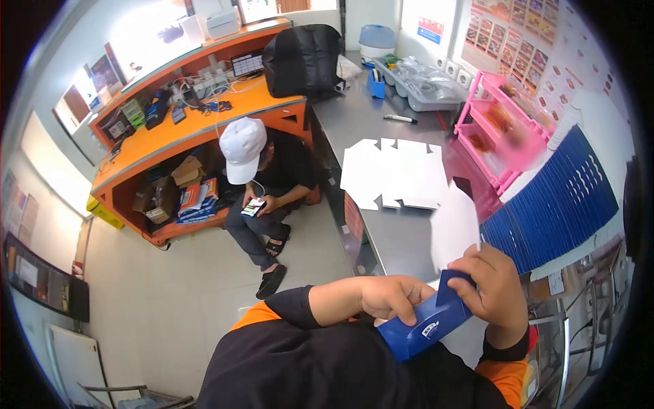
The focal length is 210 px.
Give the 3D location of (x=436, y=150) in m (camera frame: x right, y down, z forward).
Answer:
(0.412, -0.205, 0.645)

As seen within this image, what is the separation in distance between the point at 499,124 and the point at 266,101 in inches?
39.27

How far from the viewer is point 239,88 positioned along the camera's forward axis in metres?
0.948

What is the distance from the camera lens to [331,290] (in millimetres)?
282

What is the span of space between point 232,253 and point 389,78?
1.484 m

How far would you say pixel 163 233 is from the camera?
1365 millimetres

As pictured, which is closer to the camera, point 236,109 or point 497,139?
point 497,139

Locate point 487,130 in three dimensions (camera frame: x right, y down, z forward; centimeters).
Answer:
(59.4, -27.6, 52.6)

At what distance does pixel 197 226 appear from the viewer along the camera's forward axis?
1394 mm

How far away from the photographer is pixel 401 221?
585 millimetres

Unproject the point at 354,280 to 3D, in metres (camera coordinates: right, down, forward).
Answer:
(0.046, 0.098, 0.270)

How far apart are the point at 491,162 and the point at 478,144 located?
0.116 meters

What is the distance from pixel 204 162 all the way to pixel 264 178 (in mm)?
599

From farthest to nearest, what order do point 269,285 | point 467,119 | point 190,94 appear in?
point 269,285
point 190,94
point 467,119

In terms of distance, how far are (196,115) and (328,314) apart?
110.0 cm

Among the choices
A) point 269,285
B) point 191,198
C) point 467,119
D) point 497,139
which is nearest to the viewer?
point 497,139

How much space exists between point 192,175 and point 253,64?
944mm

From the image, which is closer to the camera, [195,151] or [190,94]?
[190,94]

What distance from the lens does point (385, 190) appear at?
1.935ft

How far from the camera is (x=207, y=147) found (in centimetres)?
141.0

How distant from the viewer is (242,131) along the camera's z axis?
66.2cm

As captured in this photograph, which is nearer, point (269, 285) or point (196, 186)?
point (269, 285)

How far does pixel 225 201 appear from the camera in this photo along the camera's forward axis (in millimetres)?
1422
